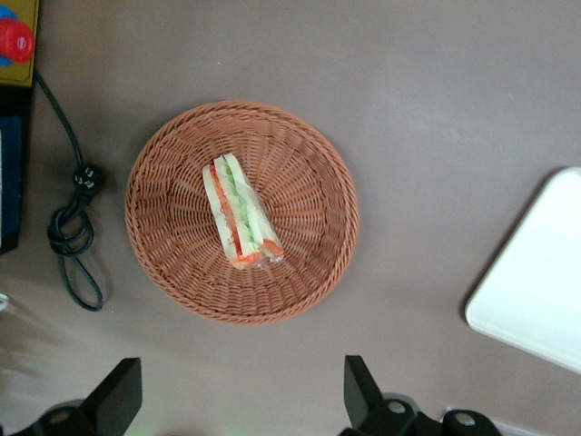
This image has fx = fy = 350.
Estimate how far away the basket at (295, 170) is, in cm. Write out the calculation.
Real size ~ 29.1 cm
Opposite edges: (128, 184), (356, 241)
Size in pixels = sqrt((356 - 128)**2 + (241 - 184)**2) = 235 px
Depth = focal length * real size / size in pixels = 350 * 29.1 / 235 = 43.3 cm
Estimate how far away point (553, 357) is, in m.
0.549
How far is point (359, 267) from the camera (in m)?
0.514
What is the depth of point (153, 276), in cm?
46.4
